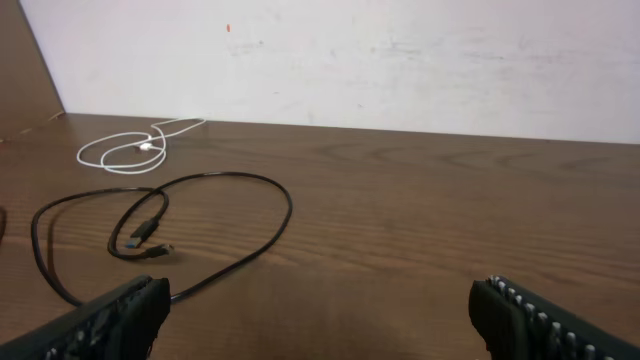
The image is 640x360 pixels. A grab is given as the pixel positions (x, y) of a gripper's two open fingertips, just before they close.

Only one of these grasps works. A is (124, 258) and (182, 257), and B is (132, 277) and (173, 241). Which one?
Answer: B

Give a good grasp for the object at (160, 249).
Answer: [[141, 275], [175, 247]]

